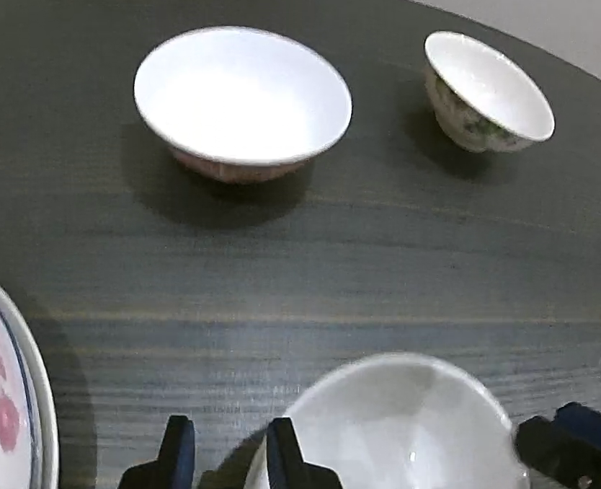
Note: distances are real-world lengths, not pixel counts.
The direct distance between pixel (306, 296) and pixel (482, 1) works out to twenty-five inches.
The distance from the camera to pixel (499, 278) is ten inches.
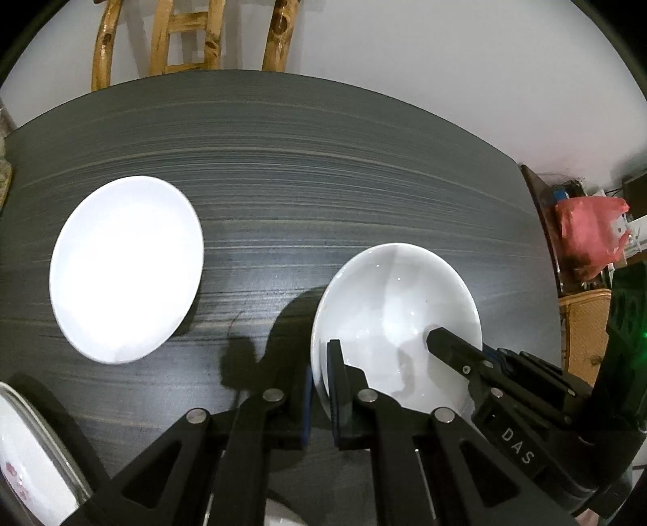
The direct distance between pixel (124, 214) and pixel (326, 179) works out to six inches.
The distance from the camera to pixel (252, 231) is seven inches.
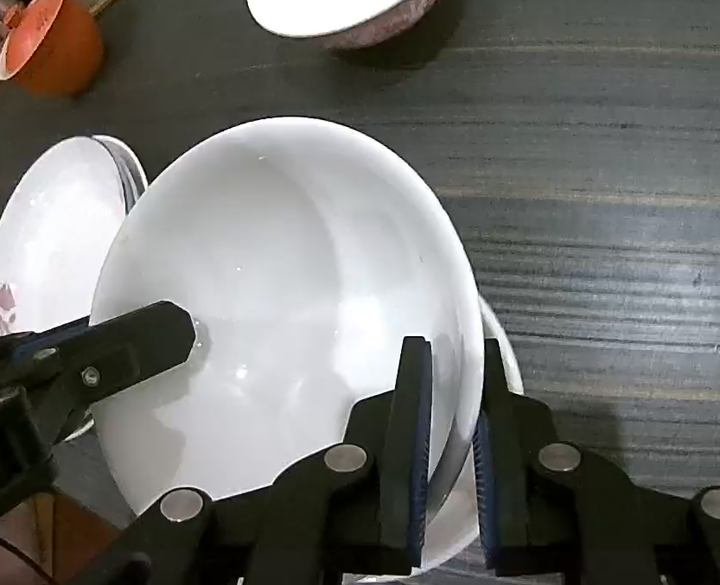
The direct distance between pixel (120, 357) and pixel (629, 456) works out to seven inches.
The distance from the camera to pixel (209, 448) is six inches.
